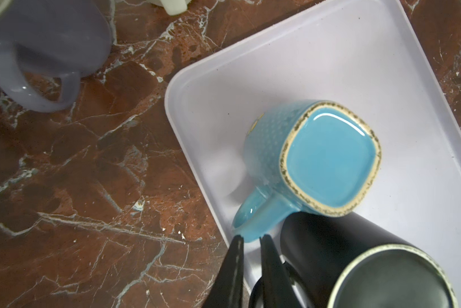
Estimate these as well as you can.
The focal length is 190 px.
Query: If rows were numbered upward starting from the bottom edge, which of the handle at (26, 99) or the light blue mug at (313, 154) would be in a higher-numbered row?
Result: The handle
Query: If this photo were flipped left to right, would the handle at (26, 99) appear to the left or right of the light blue mug at (313, 154)?
Result: Right
Query: Which sideways error, left or right from the camera's view, does the gripper have when the handle at (26, 99) is the reference?
Result: Right
